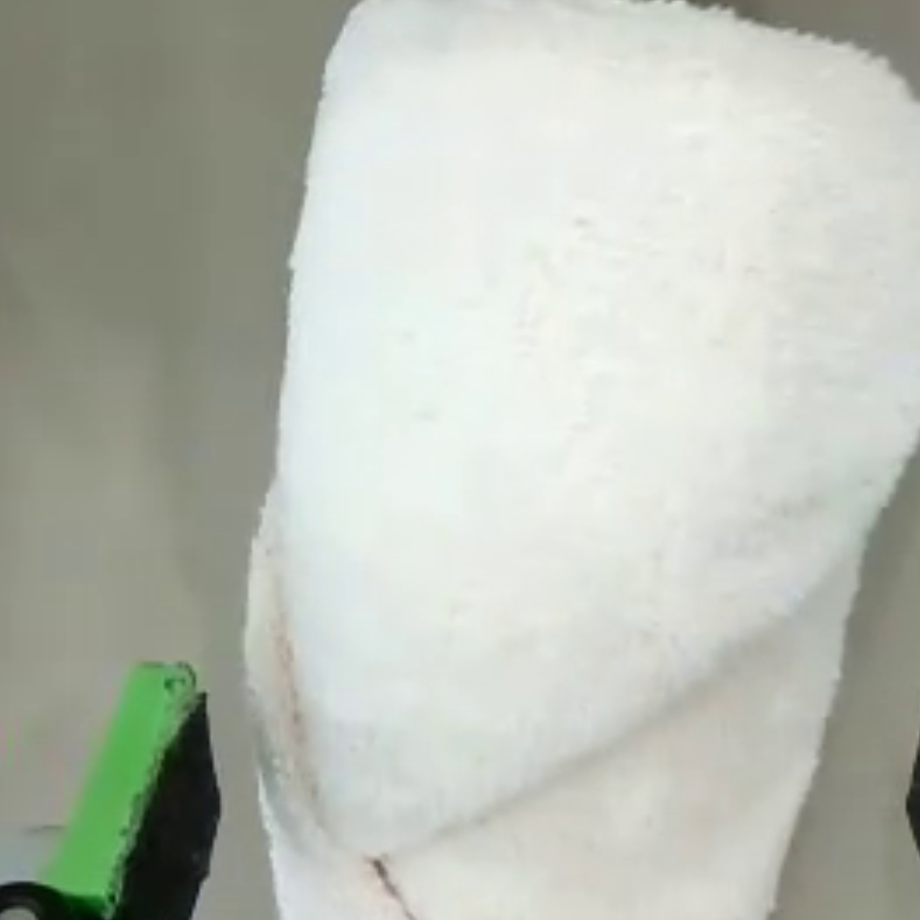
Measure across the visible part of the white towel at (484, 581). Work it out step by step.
Real span: about 6.4 cm
Opposite edges: (257, 550), (839, 630)
Span in the image = sqrt((839 - 257)^2 + (630 - 550)^2) = 587 px
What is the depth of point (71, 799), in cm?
21.6
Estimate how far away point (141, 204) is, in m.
0.19
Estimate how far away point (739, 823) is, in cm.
13.5
